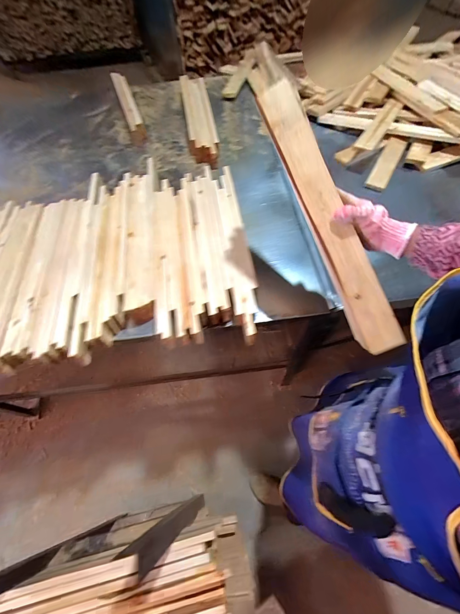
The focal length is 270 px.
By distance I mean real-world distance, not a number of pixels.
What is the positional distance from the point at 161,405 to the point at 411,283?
3.488 ft

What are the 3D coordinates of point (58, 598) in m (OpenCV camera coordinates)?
(-0.339, 0.576, 0.539)

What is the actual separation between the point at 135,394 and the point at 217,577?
79.6 cm

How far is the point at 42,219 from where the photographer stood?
0.779 meters

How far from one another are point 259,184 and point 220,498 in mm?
1152

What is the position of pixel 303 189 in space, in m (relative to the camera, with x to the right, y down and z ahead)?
(0.128, -0.205, 0.476)

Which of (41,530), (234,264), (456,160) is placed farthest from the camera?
(41,530)

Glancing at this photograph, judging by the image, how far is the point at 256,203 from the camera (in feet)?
2.830

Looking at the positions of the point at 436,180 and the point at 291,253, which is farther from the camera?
the point at 436,180

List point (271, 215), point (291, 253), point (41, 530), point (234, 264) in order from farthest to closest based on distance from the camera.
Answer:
point (41, 530) > point (271, 215) > point (291, 253) > point (234, 264)

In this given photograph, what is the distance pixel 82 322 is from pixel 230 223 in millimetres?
455

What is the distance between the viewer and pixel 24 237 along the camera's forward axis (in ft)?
2.506

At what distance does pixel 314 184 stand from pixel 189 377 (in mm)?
767

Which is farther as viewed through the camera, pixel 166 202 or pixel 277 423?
pixel 277 423

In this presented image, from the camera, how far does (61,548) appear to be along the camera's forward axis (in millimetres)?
652

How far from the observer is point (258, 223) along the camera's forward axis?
2.633 feet

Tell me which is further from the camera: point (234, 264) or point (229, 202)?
point (229, 202)

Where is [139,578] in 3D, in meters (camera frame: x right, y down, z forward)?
(-0.182, 0.547, 0.550)

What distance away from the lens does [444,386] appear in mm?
203

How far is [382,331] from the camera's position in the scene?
0.478 metres

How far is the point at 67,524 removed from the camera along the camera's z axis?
1061 millimetres

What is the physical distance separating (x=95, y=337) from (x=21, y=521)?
1.023 meters

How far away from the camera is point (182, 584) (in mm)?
542
